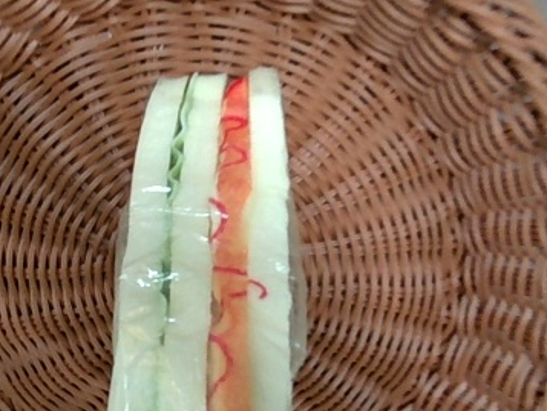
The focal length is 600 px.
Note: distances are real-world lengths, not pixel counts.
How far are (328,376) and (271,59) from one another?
13.7cm

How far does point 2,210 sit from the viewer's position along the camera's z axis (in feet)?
0.799

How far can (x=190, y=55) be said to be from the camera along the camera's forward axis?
0.234 m

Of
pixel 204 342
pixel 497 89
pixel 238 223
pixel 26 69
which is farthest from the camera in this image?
pixel 26 69

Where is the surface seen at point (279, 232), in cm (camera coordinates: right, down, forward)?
(0.2, 0.8, 17.9)

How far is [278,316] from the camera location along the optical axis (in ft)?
0.544

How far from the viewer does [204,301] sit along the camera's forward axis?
16.4 centimetres

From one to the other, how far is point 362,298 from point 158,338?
118 millimetres

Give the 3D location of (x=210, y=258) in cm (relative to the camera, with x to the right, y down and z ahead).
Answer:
(-1.8, 1.5, 17.1)

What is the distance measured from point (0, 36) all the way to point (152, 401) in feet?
0.494

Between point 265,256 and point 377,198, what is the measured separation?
0.285 feet

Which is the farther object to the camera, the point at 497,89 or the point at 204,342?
the point at 497,89

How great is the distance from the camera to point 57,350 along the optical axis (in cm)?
25.2

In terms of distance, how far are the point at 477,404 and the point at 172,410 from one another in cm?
14.3

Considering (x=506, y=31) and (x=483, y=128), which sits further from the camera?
(x=483, y=128)

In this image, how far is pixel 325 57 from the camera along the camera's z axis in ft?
0.779

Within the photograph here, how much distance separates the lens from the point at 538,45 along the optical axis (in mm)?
196

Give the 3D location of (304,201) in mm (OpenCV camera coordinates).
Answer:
(12, -1, 247)

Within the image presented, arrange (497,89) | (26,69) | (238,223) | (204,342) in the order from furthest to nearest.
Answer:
(26,69)
(497,89)
(238,223)
(204,342)

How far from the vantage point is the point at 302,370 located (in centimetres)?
26.1

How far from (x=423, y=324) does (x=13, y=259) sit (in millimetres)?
179

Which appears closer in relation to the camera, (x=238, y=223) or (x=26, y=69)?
(x=238, y=223)

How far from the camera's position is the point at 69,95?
23.5 centimetres
